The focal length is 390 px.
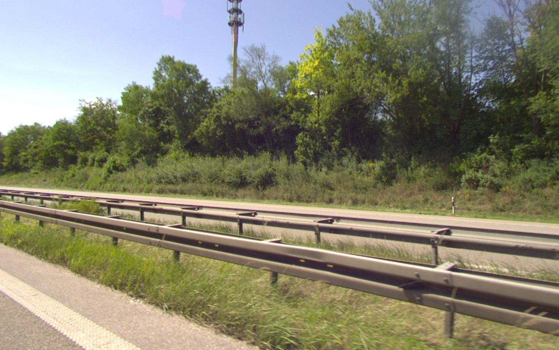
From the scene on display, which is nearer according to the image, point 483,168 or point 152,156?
point 483,168

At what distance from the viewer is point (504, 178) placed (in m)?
24.3

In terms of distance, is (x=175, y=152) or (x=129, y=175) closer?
(x=175, y=152)

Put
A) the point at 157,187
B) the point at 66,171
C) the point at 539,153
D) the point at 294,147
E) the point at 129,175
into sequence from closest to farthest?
the point at 539,153 → the point at 294,147 → the point at 157,187 → the point at 129,175 → the point at 66,171

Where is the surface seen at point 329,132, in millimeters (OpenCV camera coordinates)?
(4614, -3748, 35894)

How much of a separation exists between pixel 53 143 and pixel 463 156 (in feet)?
246

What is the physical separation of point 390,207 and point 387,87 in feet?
26.4

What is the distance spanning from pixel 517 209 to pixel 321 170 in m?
16.4

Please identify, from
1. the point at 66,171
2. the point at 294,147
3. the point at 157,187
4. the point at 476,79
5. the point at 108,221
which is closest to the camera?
the point at 108,221

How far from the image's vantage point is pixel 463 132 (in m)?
29.8

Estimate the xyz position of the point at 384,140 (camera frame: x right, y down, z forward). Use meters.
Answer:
(9.09, -2.93, 33.85)

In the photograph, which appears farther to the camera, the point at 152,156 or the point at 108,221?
the point at 152,156

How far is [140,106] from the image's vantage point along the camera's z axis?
59.9 m

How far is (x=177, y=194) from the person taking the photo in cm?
4367

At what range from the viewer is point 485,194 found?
2390 centimetres

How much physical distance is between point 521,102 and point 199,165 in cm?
3304

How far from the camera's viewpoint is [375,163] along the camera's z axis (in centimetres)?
3233

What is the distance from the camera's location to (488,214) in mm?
22411

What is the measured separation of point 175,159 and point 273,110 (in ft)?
56.3

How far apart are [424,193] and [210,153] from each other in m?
29.6

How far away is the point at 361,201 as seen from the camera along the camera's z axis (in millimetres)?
28307

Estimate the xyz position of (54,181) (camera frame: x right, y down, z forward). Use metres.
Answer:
(-40.33, 1.10, 70.22)

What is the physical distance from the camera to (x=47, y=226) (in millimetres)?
11049
